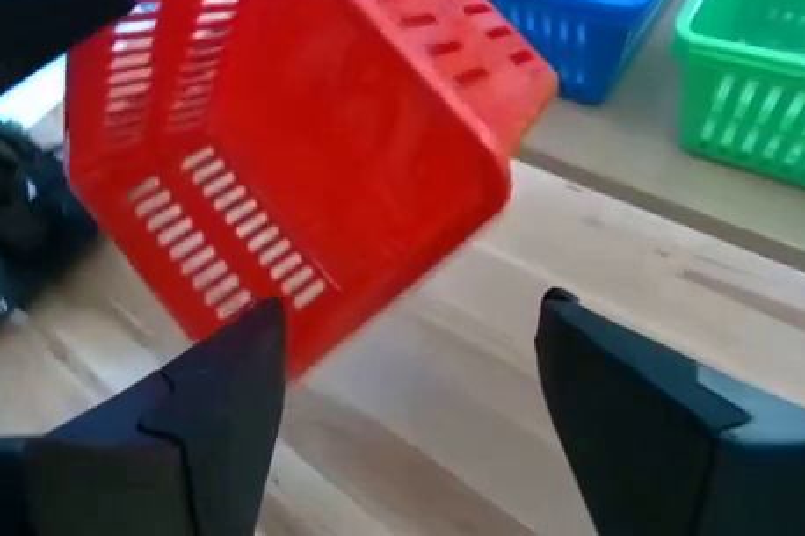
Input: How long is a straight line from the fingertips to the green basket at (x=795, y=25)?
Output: I estimate 27 cm.
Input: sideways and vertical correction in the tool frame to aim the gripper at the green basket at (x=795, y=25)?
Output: It's 19 cm right and 5 cm up in the gripper's frame.
